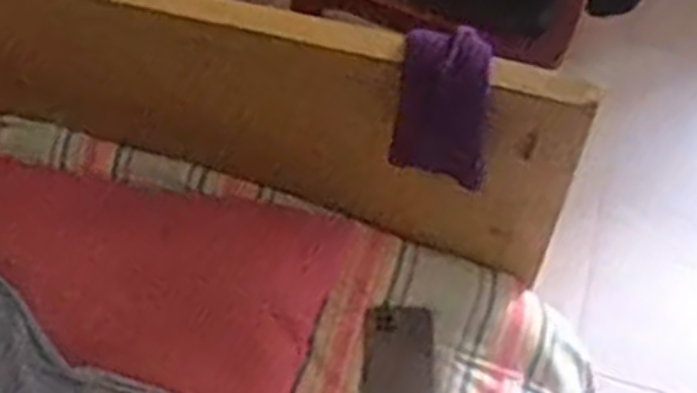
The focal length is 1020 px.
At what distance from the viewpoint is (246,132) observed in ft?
3.86

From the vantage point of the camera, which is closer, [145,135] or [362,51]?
[362,51]

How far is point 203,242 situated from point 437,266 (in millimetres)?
285

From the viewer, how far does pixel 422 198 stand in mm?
1176

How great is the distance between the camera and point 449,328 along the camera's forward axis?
122.2cm

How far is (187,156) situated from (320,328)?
27.1 cm

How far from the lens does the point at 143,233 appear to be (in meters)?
1.16

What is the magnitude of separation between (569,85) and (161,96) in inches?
18.36

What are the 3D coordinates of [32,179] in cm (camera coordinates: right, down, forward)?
(-37.0, -1.9, 117.1)

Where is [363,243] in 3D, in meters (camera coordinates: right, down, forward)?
(0.017, 0.056, 1.239)

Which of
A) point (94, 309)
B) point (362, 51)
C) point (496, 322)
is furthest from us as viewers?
point (496, 322)

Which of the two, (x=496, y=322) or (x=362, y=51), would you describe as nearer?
(x=362, y=51)

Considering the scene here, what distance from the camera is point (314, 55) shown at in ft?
3.32

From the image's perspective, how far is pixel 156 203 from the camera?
118.4 centimetres

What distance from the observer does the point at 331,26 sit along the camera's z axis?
1.00 m

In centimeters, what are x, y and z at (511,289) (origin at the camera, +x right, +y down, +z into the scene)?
(19.2, 11.0, 126.1)

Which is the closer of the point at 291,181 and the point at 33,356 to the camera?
the point at 33,356

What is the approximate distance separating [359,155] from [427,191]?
87 mm

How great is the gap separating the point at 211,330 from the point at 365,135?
276mm

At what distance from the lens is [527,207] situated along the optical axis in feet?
3.75

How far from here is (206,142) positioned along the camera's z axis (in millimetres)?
1232

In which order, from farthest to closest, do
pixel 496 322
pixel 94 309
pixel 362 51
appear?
pixel 496 322, pixel 94 309, pixel 362 51

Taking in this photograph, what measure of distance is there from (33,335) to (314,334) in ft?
1.03
